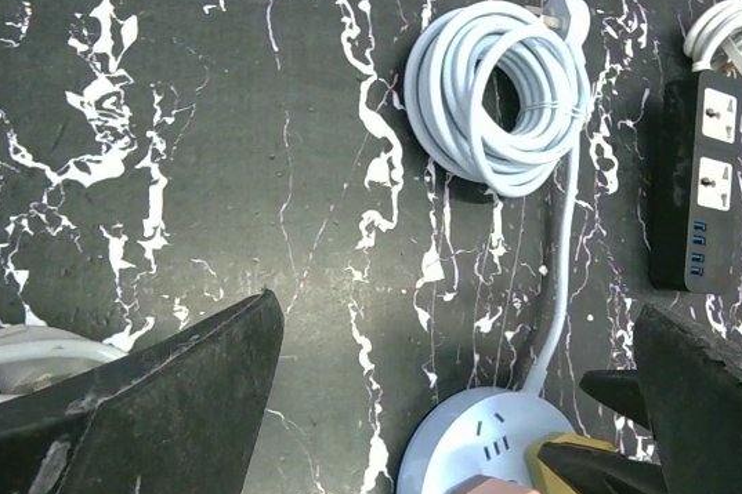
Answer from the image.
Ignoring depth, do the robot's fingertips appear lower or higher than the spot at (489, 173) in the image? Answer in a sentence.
In the image, the robot's fingertips appear lower than the spot at (489, 173).
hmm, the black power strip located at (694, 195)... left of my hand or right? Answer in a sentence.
The lateral correction needed for the black power strip located at (694, 195) is to the right.
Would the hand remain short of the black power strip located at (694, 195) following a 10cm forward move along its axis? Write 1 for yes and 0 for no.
1
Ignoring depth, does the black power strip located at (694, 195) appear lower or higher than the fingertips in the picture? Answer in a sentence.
The black power strip located at (694, 195) is higher in the picture.
